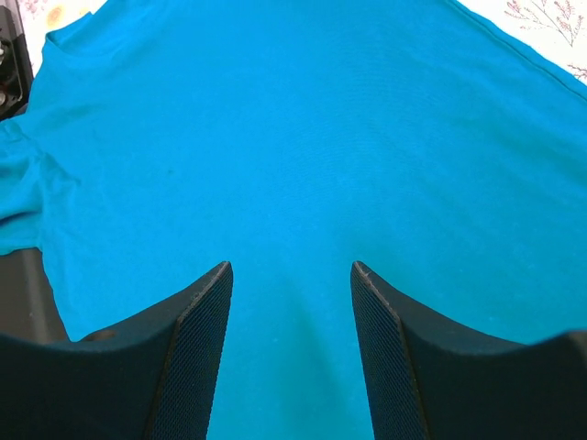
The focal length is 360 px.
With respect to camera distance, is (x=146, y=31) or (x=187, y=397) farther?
(x=146, y=31)

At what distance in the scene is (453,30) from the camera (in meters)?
0.272

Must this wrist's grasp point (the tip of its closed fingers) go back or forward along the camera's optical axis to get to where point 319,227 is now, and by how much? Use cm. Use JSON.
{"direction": "forward", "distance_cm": 12.3}

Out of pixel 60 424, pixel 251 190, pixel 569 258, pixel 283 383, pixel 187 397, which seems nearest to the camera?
pixel 60 424

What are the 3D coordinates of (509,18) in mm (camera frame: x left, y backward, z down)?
(-158, -260, -150)

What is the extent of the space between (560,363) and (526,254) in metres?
0.217

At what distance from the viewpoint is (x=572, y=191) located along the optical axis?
0.219 metres

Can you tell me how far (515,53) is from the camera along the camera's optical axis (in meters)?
0.252

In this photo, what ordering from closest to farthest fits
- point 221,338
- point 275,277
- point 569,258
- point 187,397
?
1. point 187,397
2. point 221,338
3. point 569,258
4. point 275,277

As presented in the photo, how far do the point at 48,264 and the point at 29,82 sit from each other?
25.9 centimetres

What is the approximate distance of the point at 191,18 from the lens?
1.232ft

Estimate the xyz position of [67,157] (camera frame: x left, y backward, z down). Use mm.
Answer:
(248, -390, -73)

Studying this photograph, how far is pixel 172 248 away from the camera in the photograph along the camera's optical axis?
12.39 inches

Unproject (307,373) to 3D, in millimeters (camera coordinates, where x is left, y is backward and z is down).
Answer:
(-10, -250, 104)

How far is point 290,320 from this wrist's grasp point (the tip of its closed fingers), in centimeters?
12.5

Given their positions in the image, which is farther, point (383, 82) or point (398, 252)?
point (383, 82)

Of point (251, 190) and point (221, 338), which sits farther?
point (251, 190)

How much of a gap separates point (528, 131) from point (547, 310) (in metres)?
0.116

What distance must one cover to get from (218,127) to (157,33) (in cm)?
15.5

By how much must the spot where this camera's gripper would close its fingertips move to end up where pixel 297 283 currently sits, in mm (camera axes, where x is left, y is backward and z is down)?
(-4, -119, 25)

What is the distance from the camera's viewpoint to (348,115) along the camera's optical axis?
0.937 feet

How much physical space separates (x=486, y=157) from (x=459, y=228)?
5.3cm

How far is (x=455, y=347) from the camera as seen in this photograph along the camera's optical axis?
6.4 centimetres

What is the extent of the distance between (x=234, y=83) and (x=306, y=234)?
164 millimetres

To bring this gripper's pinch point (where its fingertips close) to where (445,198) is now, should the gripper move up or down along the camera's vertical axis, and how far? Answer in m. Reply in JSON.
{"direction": "up", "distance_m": 0.037}

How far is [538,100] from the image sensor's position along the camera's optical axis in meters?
0.240

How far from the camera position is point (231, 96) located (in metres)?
0.332
